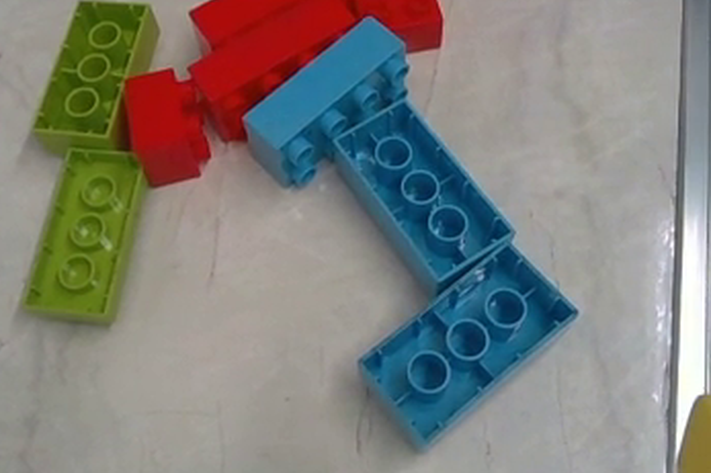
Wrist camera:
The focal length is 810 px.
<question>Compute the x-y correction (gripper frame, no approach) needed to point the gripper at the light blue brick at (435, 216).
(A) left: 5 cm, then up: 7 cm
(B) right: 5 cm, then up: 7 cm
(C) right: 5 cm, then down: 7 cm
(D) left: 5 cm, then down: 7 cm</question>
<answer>(C)</answer>
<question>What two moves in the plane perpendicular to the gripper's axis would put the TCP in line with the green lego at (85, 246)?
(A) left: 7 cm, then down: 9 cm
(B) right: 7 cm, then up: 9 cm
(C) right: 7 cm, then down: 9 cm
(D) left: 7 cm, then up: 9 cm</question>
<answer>(A)</answer>
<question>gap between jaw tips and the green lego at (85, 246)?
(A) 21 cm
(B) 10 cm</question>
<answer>(A)</answer>
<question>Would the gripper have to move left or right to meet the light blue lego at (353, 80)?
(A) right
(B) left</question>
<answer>(A)</answer>
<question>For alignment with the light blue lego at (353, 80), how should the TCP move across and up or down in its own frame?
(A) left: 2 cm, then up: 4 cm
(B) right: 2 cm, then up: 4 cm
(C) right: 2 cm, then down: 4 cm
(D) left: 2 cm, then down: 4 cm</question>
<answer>(C)</answer>
